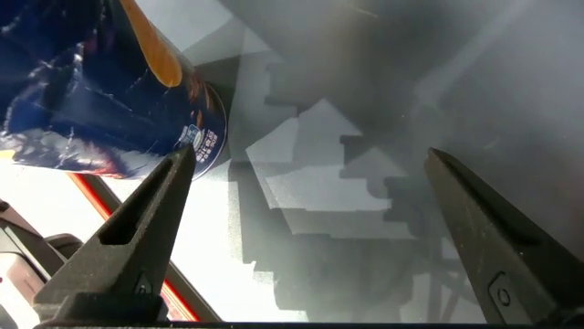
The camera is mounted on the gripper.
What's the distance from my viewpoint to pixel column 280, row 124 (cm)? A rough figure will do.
19cm

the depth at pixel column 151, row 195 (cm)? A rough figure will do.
9cm

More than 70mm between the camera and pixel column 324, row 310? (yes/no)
Yes

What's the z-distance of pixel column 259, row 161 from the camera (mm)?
181mm

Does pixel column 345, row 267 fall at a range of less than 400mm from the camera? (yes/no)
Yes

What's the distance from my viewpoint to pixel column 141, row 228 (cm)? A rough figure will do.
8cm

